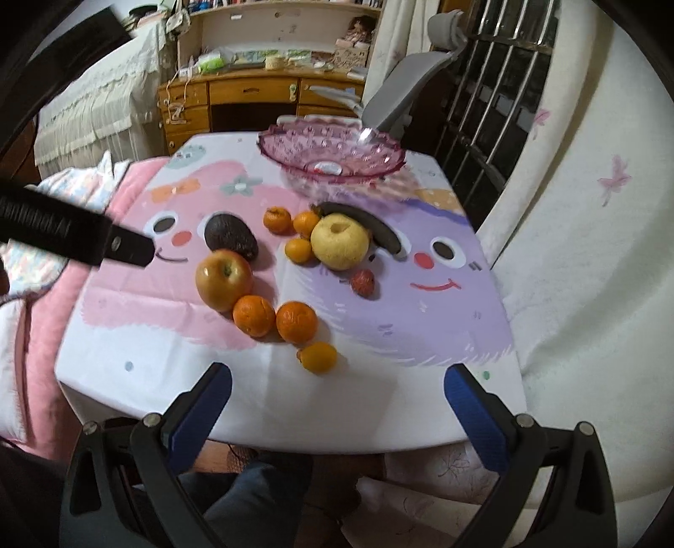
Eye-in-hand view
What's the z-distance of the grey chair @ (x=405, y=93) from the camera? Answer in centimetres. 54.8 cm
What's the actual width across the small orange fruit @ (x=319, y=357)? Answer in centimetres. 3.7 cm
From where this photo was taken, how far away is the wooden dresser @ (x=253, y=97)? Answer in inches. 38.9 in
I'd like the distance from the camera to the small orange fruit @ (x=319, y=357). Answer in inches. 9.6 in
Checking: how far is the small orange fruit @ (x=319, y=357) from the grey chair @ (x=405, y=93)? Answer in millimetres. 717 mm
